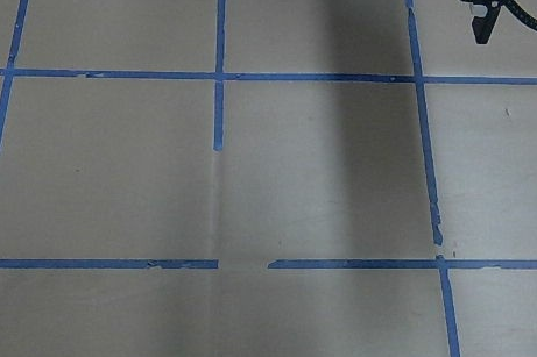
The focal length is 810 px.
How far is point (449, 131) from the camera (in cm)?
94.6
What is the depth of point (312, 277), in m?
0.85
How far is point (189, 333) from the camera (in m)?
0.81
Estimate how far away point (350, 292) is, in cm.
84.2
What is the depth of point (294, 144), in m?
0.93
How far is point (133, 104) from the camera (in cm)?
94.5
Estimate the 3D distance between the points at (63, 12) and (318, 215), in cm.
41.0
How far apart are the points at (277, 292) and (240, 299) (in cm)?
3.9
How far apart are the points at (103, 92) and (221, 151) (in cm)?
16.1
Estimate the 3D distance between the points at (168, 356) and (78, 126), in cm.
28.9
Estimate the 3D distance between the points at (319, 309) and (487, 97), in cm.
33.9
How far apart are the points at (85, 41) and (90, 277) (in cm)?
30.6
